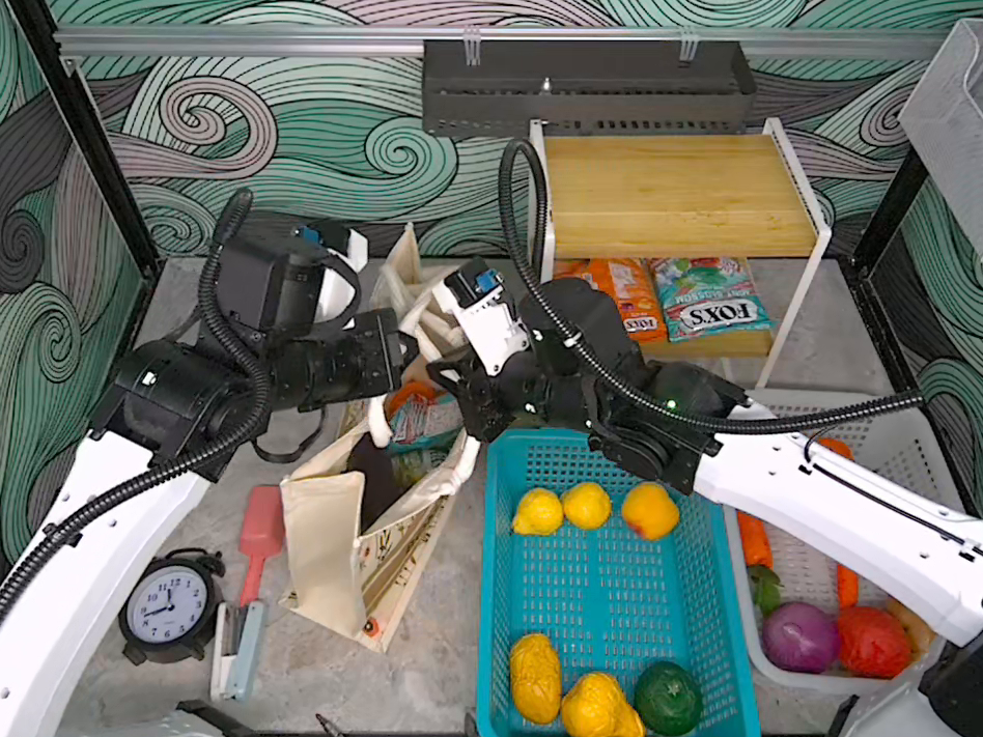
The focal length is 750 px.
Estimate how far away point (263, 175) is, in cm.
115.2
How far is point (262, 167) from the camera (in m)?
1.15
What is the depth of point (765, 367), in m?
0.93
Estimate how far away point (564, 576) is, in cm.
89.6
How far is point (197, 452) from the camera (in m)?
0.42
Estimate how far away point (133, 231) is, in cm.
119.5
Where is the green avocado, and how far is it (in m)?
(666, 696), 0.761 m
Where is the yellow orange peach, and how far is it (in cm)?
(650, 510), 90.3 cm
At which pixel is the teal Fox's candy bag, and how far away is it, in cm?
(702, 295), 93.0 cm
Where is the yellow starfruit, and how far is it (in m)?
(537, 677), 0.777 m
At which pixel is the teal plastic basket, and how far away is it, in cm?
(690, 578), 86.3 cm
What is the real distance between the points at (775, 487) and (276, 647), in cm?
61.1
